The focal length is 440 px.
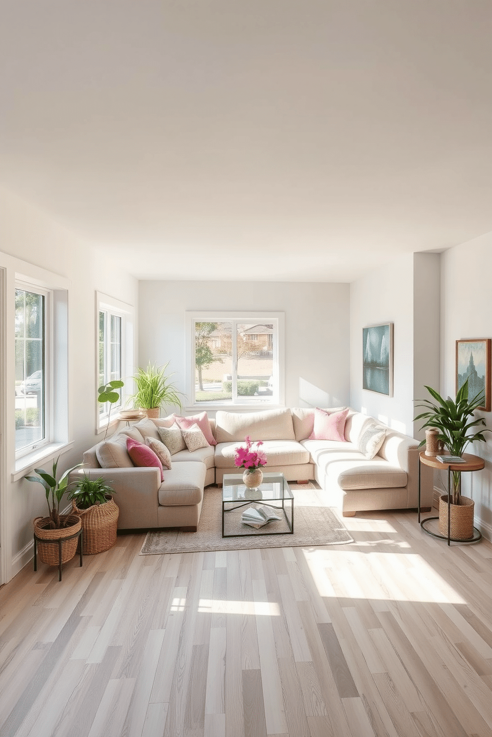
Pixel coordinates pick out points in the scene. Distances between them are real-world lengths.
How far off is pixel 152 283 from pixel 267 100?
4981 millimetres

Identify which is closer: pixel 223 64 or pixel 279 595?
pixel 223 64

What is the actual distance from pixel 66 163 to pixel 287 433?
13.6 feet

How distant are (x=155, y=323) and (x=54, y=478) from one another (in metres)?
3.68

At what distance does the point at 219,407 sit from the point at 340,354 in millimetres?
2050

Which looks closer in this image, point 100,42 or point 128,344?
point 100,42

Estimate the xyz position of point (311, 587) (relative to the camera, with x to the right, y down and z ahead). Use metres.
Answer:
(0.43, 1.45, 2.94)

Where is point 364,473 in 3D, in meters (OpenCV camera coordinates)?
(1.13, 0.99, 4.20)

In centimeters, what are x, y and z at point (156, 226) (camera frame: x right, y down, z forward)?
(-76, -121, 377)

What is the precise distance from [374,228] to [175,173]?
75.5 inches

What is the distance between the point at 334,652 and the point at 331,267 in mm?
4350

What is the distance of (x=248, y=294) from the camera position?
671cm

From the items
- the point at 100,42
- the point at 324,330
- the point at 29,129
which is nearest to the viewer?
the point at 100,42

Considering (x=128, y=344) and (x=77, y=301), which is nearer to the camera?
(x=77, y=301)

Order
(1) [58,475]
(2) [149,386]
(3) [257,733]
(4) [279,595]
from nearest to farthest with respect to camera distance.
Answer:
1. (3) [257,733]
2. (4) [279,595]
3. (1) [58,475]
4. (2) [149,386]

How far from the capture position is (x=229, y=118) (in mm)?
1998

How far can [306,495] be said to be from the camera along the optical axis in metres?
4.84

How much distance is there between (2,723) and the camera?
1.86 m

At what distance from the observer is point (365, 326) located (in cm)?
615

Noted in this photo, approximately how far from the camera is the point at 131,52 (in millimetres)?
1547

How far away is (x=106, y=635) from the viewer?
2441 mm

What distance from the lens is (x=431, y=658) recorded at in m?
2.23

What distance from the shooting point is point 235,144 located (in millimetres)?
2252
